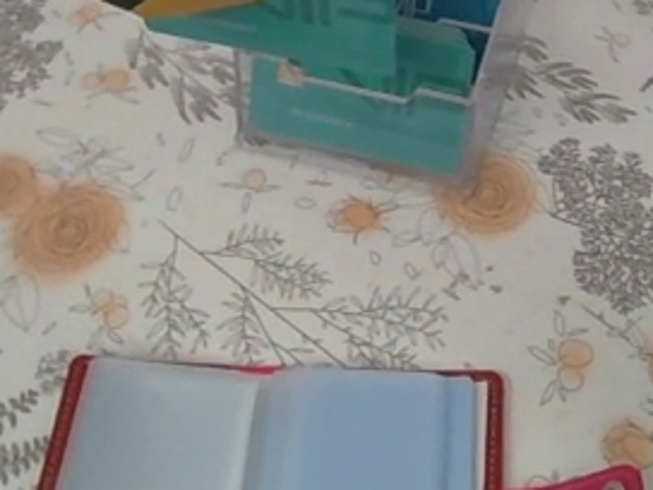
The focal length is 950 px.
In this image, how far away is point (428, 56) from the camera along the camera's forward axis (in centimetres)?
37.0

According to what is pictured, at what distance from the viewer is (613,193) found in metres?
0.382

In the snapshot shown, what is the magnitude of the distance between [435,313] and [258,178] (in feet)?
0.324

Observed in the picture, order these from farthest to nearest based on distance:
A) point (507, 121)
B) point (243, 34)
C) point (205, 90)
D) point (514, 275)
point (205, 90)
point (507, 121)
point (514, 275)
point (243, 34)

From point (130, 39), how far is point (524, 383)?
0.814 ft

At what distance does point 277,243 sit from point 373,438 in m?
0.093

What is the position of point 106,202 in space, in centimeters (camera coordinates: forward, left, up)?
(41.5, 9.1, 1.9)

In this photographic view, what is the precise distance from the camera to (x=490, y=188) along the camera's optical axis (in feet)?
1.285

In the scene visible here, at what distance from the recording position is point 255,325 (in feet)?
1.241

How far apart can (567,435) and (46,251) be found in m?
0.220

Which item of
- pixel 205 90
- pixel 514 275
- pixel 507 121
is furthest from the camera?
pixel 205 90

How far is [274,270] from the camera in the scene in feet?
1.275

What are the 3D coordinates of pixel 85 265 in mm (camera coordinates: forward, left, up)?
(402, 96, -7)

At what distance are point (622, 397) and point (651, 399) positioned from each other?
0.010 meters

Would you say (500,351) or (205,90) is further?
(205,90)

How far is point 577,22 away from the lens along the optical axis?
428 millimetres

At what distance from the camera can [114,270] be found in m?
0.399

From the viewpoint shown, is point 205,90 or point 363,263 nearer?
point 363,263

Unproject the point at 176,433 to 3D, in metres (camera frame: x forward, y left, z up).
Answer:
(0.354, 0.051, -0.065)

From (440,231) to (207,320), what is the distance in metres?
0.097

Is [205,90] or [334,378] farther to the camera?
[205,90]

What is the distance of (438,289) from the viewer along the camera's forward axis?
0.374 m

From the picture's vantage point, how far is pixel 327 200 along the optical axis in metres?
0.401
